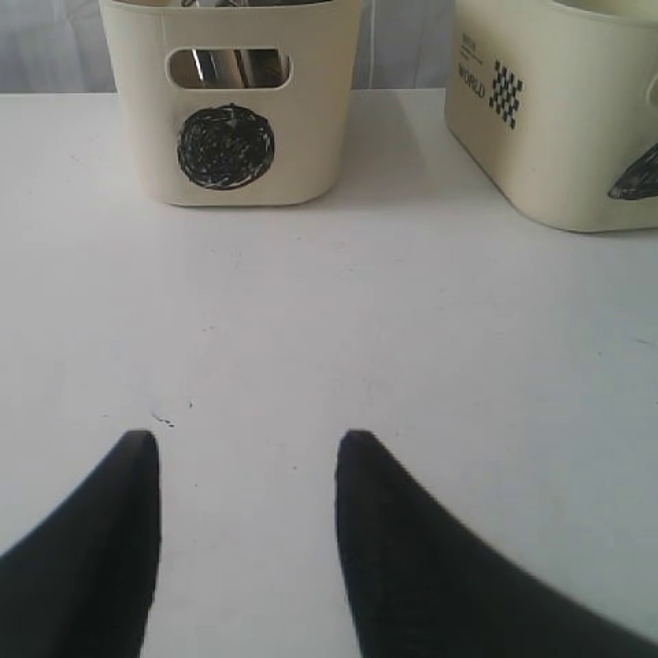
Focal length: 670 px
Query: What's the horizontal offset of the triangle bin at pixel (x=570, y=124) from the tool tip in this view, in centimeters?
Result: Probably 20.1cm to the right.
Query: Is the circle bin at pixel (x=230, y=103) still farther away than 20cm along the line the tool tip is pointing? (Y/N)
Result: Y
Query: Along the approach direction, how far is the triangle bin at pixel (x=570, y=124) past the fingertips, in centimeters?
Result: Looks like 32.6cm.
